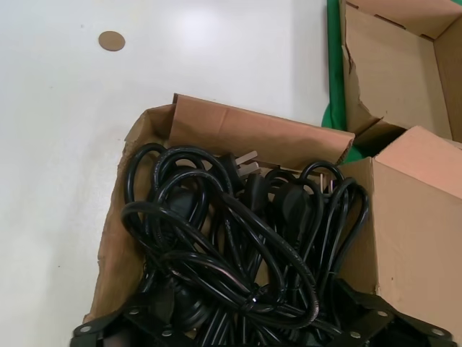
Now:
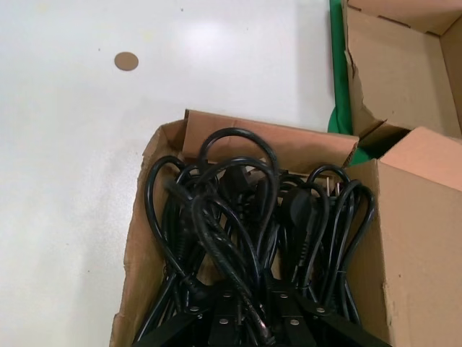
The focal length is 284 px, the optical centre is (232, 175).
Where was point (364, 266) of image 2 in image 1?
[356, 268]
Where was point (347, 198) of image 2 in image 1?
[341, 196]
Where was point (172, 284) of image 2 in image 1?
[152, 282]
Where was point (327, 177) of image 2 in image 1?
[320, 174]
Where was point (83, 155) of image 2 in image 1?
[59, 138]
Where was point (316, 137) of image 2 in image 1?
[311, 132]
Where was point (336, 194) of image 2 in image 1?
[330, 192]
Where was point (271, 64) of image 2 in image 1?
[266, 55]
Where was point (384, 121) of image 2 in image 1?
[380, 119]
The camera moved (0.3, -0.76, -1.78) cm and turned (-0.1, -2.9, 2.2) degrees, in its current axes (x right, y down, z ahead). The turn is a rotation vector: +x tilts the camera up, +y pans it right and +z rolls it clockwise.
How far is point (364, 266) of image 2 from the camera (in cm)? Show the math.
In image 1: (356, 268)
Lens distortion: small
With the camera's turn undone = (356, 268) rotated by (0.1, 2.9, -2.2) degrees = (377, 264)
Parallax in x = 377 - 364 = 13 px
Pixels from centre = 377 - 232 = 145 px
Depth = (focal length * move right - pixels from centre * move ahead) / parallax = (284 * 0.3 - 145 * (-1.78)) / 13 = (85.2 - (-258.1)) / 13 = 343.3 / 13 = 26.4 cm
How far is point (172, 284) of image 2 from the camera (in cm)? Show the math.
In image 1: (152, 282)
Lens distortion: small
With the camera's turn undone = (152, 282) rotated by (0.1, 2.9, -2.2) degrees = (171, 283)
Parallax in x = 171 - 172 = -1 px, too small to triangulate
Depth ~ 21.0 cm
